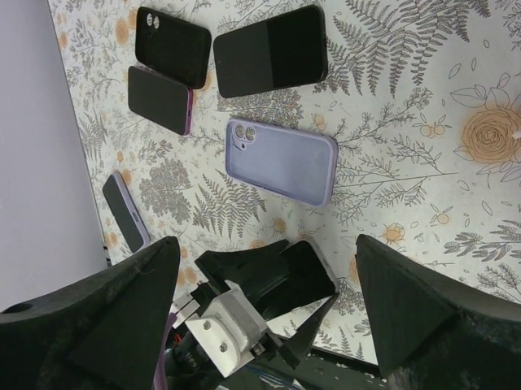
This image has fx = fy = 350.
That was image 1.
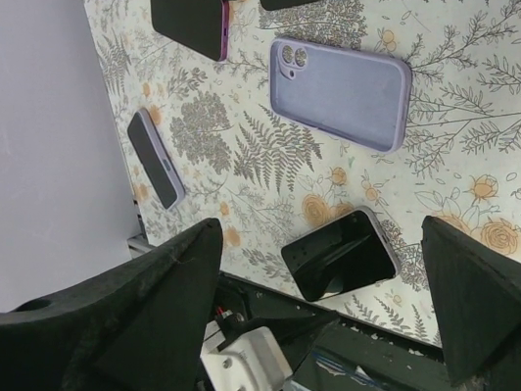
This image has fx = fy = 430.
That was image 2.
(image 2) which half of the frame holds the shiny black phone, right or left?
right
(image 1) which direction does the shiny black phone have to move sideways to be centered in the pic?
right
